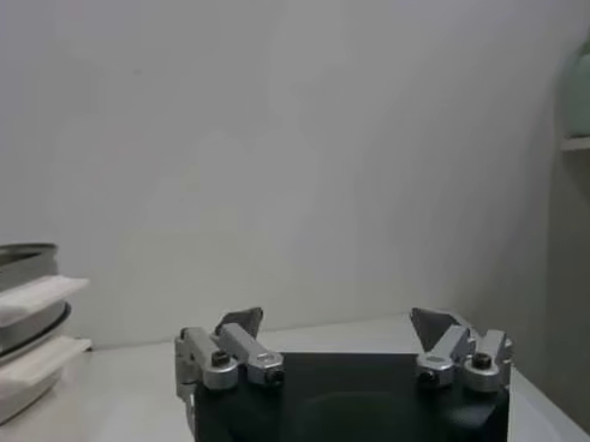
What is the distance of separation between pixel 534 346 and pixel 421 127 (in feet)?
1.507

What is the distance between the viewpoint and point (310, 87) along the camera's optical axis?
655 mm

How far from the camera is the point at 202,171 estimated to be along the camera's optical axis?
67.4 cm

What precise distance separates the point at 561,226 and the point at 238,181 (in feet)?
1.908

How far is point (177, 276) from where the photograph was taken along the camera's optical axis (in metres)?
0.695

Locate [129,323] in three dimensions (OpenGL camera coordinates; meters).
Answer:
(-0.290, -0.180, -0.706)

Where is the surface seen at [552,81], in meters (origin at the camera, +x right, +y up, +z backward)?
(0.444, 0.242, -0.649)

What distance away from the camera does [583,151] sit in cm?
66.3

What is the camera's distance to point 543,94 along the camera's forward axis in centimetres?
65.2

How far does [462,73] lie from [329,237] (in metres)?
0.357

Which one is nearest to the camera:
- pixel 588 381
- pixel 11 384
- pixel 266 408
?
pixel 266 408

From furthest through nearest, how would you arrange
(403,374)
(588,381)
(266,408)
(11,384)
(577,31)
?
(588,381) → (577,31) → (11,384) → (403,374) → (266,408)

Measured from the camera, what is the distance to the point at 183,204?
2.236 feet

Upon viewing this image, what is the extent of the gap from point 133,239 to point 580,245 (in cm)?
79.7

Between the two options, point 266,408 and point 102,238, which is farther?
point 102,238

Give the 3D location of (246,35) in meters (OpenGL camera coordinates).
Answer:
(-0.078, 0.303, -0.648)

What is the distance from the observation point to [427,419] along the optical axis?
0.125 meters

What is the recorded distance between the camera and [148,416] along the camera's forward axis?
0.490 m

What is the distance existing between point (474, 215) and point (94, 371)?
0.676 metres

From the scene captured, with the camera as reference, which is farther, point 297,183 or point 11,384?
point 297,183

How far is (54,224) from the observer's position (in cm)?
69.1

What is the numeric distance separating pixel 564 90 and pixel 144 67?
2.340 ft

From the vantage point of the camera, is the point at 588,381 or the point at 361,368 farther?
the point at 588,381
